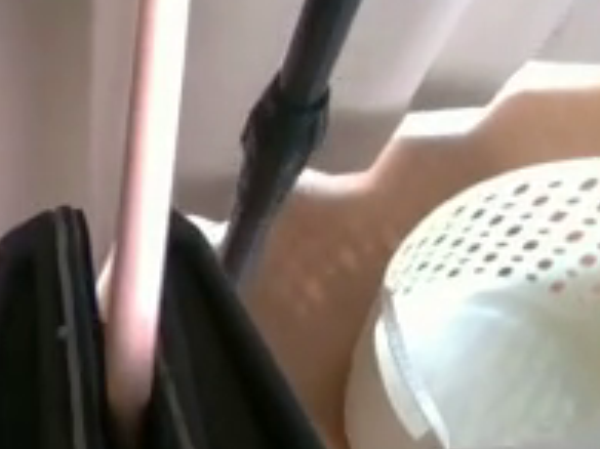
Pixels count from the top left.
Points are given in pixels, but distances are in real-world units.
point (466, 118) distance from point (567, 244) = 308 millimeters
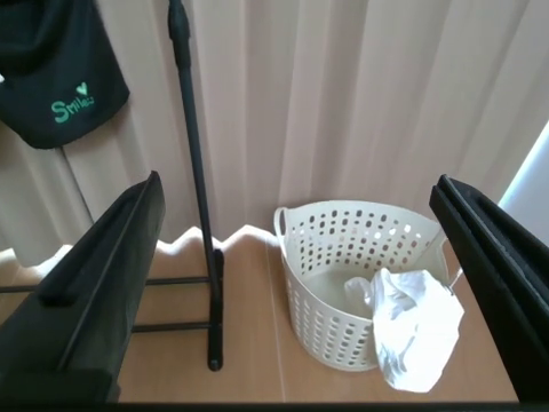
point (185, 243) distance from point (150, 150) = 408 millimeters
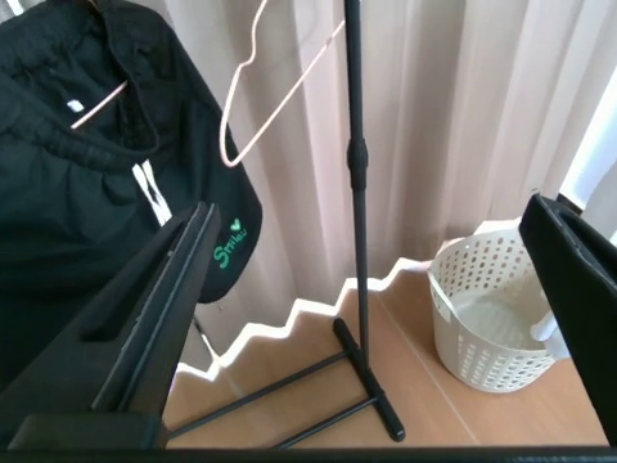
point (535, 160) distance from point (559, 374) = 684 millimeters
